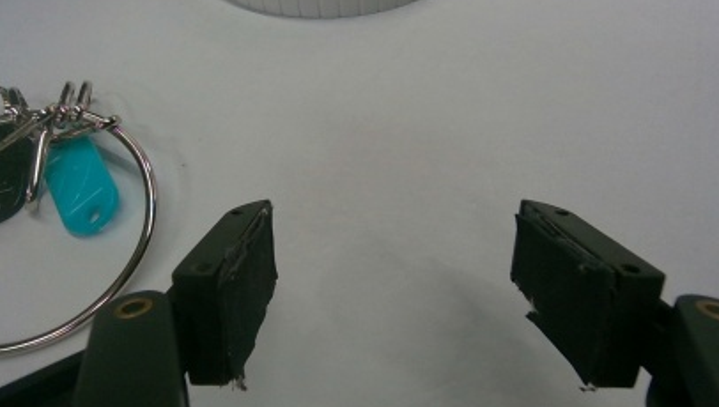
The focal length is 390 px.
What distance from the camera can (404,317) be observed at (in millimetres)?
118

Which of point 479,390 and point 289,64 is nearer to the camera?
point 479,390

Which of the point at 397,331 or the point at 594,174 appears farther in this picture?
the point at 594,174

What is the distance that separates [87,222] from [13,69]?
110mm

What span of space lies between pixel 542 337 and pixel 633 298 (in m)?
0.056

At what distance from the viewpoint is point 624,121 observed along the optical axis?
15.8 cm

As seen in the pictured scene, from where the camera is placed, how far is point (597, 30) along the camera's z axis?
0.189 m

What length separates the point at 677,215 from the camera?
0.135m

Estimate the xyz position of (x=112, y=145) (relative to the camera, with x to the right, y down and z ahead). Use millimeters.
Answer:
(-100, -23, 154)

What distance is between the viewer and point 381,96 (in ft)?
0.548

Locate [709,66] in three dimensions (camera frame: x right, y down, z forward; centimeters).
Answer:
(15.9, -6.3, 17.4)

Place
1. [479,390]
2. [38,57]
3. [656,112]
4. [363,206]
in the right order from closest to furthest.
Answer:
[479,390], [363,206], [656,112], [38,57]

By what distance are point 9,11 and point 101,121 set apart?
0.453 feet

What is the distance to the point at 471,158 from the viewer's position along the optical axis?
0.488 feet

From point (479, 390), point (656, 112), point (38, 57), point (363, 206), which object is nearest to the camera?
point (479, 390)

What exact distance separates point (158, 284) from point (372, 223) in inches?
2.88

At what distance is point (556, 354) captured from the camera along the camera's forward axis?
0.111m

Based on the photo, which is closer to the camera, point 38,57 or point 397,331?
point 397,331

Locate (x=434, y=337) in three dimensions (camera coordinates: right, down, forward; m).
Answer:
(0.023, 0.040, 0.114)

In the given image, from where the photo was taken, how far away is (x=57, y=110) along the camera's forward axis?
14.1cm

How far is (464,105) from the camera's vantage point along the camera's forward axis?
16.3 centimetres

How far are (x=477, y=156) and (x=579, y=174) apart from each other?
0.038 m

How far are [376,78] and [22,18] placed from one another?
0.632 feet
